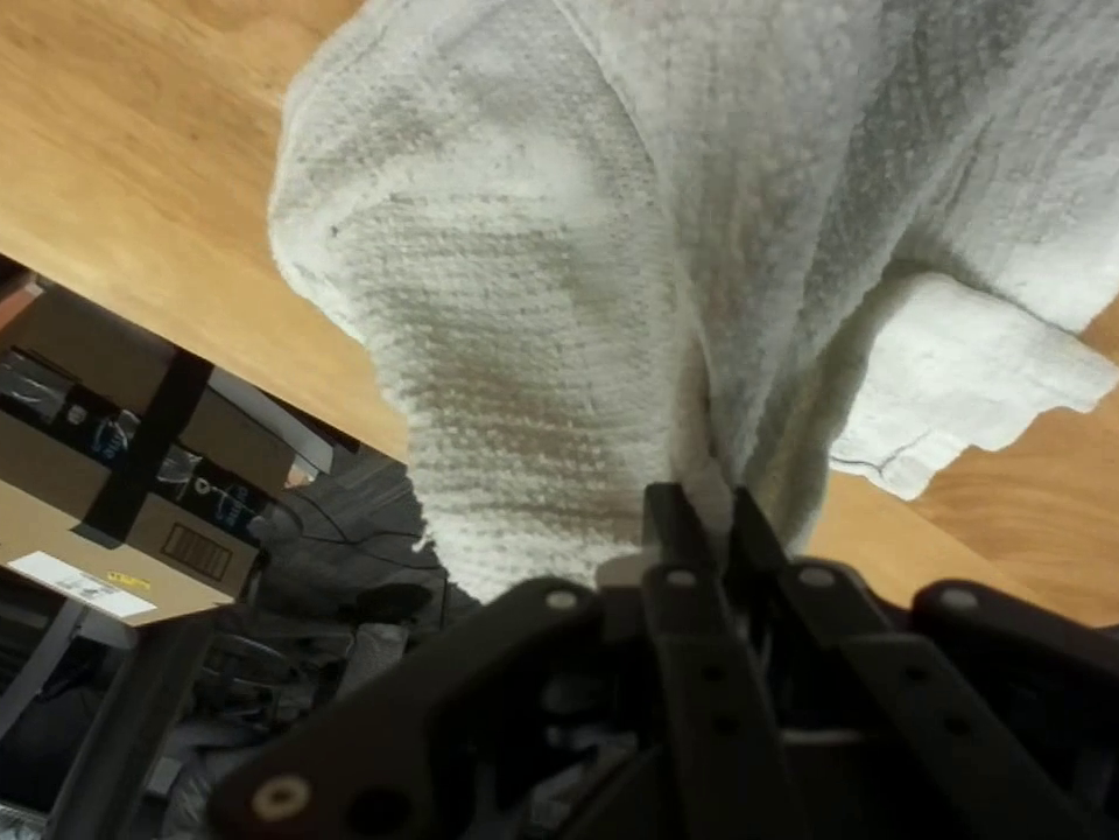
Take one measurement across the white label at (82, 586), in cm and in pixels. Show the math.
Physical size ≈ 14.8 cm
Edges: (21, 558), (138, 613)
Size in the image = sqrt((138 - 21)^2 + (613 - 558)^2) = 129 px
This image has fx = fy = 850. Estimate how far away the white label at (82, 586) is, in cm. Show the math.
Depth = focal length * physical size / size in the image = 850 * 14.8 / 129 = 97.5 cm
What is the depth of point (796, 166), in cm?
16.4
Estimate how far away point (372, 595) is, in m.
2.865
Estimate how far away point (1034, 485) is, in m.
0.301
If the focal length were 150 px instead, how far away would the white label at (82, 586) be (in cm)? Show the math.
Depth = focal length * physical size / size in the image = 150 * 14.8 / 129 = 17.2 cm
